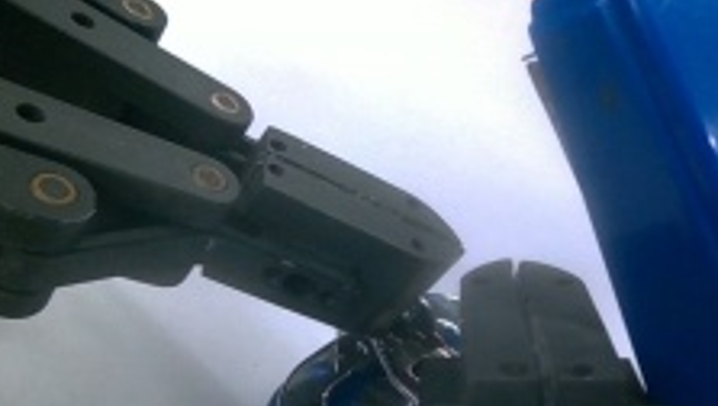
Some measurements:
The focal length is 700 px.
### What's farther from the viewpoint: pixel (207, 240) or the metal magazine @ (359, 388)?
A) the metal magazine @ (359, 388)
B) pixel (207, 240)
A)

### Does pixel (40, 356) fall at a range of less than 26 cm from the camera?
A) No
B) Yes
B)

### Please tell me the depth of pixel (513, 136) as seen from the camera.
A) 15.3 cm
B) 23.3 cm
B)

### Is pixel (680, 204) or pixel (262, 146) the nearer one?
A) pixel (262, 146)
B) pixel (680, 204)
B)

